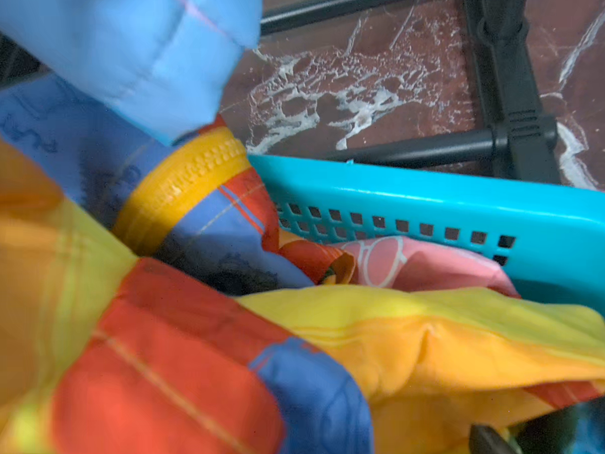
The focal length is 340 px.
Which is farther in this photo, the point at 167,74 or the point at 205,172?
the point at 205,172

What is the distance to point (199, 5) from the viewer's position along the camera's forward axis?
8.8 centimetres

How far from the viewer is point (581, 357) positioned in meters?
0.088

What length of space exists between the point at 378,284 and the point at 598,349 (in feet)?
0.254

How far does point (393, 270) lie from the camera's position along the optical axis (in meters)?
0.142

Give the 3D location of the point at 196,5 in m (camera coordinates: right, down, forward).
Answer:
(-0.025, -0.049, 0.088)

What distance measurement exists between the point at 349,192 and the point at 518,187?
0.210 ft

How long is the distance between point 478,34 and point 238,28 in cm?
21.2

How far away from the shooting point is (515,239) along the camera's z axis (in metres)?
0.125

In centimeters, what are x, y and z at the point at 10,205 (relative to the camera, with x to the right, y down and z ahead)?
(-5.6, -0.4, 7.2)

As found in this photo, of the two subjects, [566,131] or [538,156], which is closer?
[538,156]

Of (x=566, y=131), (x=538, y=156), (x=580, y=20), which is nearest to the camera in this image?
(x=538, y=156)

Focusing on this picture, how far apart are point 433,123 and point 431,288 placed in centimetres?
16.8

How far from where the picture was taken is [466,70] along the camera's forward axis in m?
0.271

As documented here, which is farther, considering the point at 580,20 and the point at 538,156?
the point at 580,20

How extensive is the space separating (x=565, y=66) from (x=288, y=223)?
0.792ft

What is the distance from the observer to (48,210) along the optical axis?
3.02 inches

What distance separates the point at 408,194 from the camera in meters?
0.132

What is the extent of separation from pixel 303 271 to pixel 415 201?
5.4 centimetres

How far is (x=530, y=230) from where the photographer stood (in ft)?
0.389

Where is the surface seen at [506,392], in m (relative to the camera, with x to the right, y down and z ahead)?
(0.061, 0.046, 0.092)

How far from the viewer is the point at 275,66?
348 mm

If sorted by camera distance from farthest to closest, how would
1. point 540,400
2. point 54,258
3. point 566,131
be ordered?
1. point 566,131
2. point 540,400
3. point 54,258
